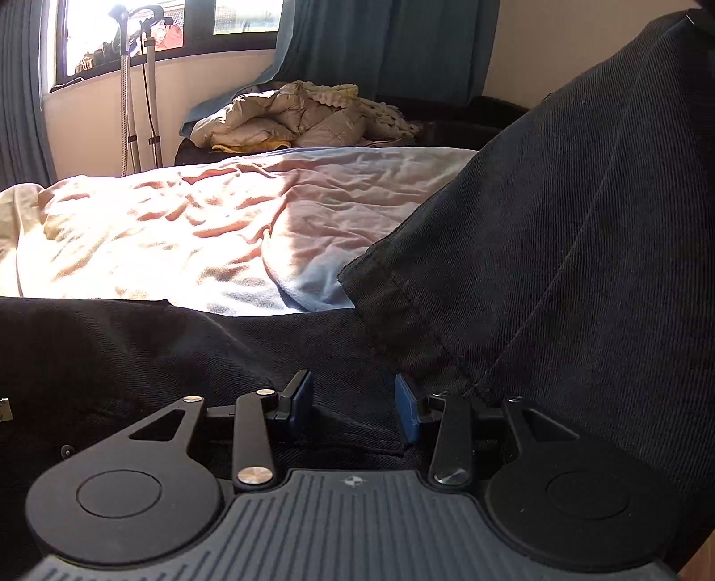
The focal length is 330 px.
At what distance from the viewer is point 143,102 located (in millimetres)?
1069

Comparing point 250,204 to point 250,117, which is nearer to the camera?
point 250,204

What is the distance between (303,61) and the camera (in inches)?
49.04

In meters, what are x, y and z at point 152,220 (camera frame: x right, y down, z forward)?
(-0.239, -0.093, 0.340)

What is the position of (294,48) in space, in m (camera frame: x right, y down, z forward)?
(-0.262, -1.104, 1.164)

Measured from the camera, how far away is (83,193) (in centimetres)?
34.1

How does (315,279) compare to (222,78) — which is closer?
(315,279)

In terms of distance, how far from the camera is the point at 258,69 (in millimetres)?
1274

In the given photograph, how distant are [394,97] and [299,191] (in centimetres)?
144.8

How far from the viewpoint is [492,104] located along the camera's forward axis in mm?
1484

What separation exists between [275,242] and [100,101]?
5.238 ft

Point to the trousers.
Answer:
(559, 250)

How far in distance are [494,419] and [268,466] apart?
0.064m

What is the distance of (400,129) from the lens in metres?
1.259

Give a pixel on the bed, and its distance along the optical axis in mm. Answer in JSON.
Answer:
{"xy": [201, 233], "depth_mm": 338}

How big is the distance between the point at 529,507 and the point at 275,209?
38.9cm

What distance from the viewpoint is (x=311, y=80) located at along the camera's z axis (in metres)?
1.329

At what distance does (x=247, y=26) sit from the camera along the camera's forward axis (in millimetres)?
1192

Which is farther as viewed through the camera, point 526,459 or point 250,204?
point 250,204
